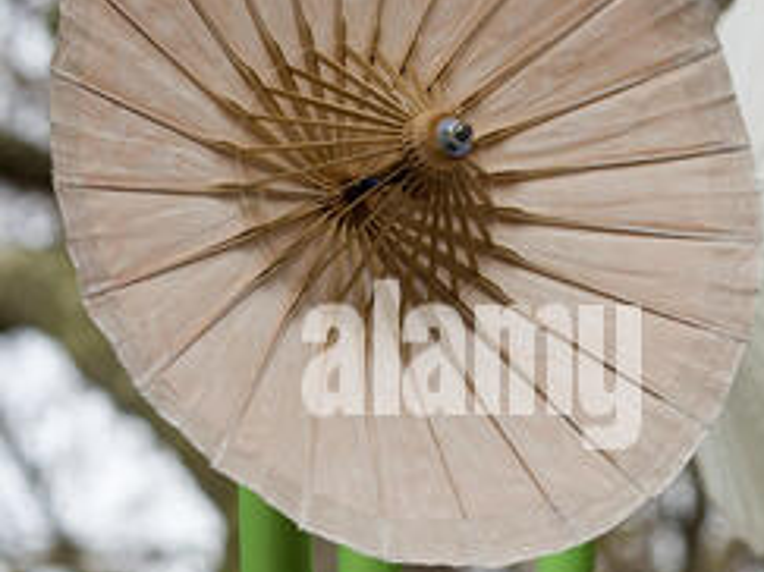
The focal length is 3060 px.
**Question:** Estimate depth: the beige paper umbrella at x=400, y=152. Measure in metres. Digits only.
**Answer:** 2.89

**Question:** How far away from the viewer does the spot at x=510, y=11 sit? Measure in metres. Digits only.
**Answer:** 2.94

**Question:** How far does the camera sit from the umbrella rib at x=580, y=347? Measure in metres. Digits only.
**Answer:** 2.97

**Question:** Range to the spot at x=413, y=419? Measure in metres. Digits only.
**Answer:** 2.91

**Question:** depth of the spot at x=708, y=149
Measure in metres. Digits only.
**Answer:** 2.97

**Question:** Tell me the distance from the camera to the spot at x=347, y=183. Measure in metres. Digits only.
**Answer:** 2.92

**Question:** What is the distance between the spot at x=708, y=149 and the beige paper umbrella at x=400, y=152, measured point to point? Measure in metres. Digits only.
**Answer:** 0.31

